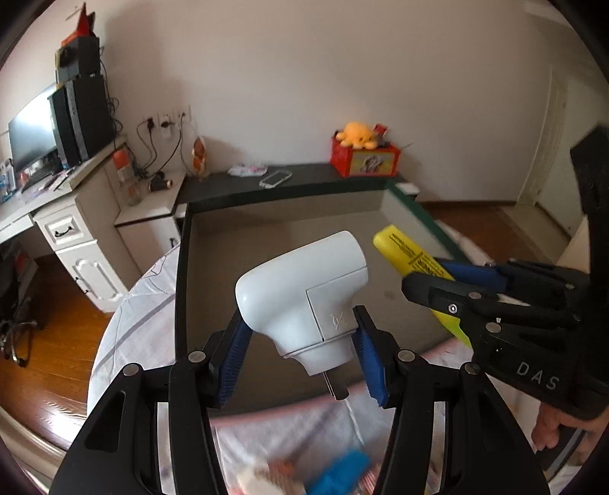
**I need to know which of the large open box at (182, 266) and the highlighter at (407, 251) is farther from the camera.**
the large open box

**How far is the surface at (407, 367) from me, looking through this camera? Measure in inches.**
roughly 2.7 inches

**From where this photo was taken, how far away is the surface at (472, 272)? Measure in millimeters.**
roughly 127 millimeters

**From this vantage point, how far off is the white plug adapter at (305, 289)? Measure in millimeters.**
roughly 87 millimeters

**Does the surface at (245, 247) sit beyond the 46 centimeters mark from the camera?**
nope

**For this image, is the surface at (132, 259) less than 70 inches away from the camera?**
yep

